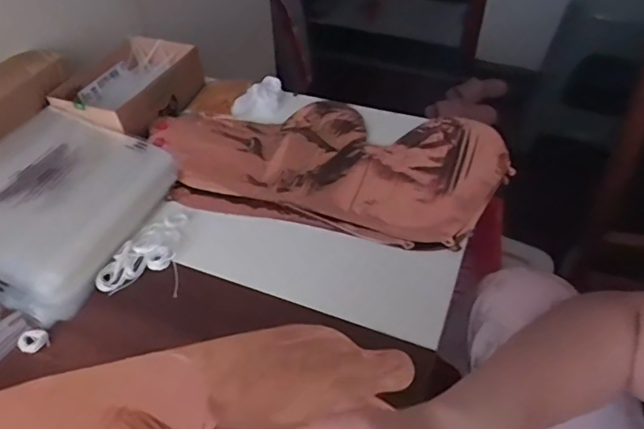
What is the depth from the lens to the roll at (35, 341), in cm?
50.9
